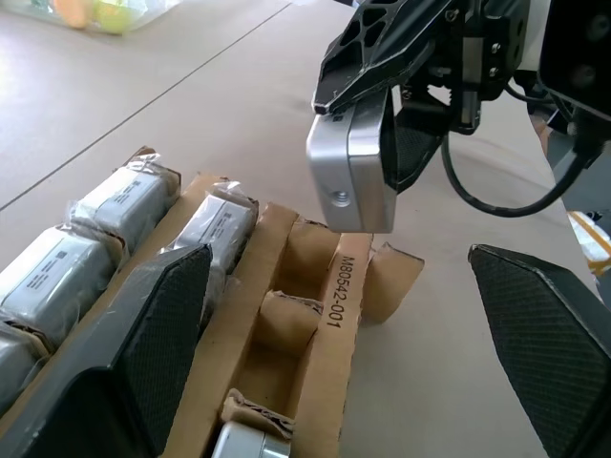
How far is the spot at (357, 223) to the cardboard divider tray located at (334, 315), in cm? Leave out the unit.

5.7

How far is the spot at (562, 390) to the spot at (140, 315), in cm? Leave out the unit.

7.5

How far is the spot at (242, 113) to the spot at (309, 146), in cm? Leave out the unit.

24.8

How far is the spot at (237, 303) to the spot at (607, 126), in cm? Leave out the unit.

16.0

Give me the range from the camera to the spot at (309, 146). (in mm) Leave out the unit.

114

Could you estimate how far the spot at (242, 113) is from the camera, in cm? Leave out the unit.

34.1

